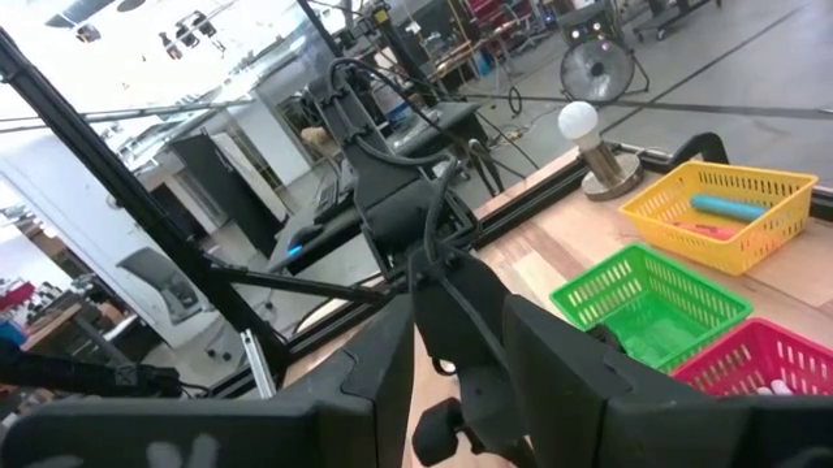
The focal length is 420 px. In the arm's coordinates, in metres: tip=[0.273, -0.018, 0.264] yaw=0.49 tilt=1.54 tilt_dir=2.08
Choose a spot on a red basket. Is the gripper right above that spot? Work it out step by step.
Red basket: at (759, 355)
Spot straight below the gripper: below the picture
Error right in the picture ~ 0.148 m
Error up in the picture ~ 0.160 m
Picture right, in the arm's axes = (cos(yaw), sin(yaw)) = (cos(0.49), sin(0.49)) = (0.882, 0.471)
Picture up, in the arm's axes = (-sin(yaw), cos(yaw)) = (-0.471, 0.882)
Move = error right * picture right + error up * picture up = 0.148 * (0.882, 0.471) + 0.160 * (-0.471, 0.882) = (0.055, 0.211) m
Target = tip + move = (0.273, -0.018) + (0.055, 0.211) = (0.328, 0.193) m
Length of the move = sqrt(0.055**2 + 0.211**2) = 0.218 m
Lined up (within 0.02 m)? 0.218 >= 0.02, so no
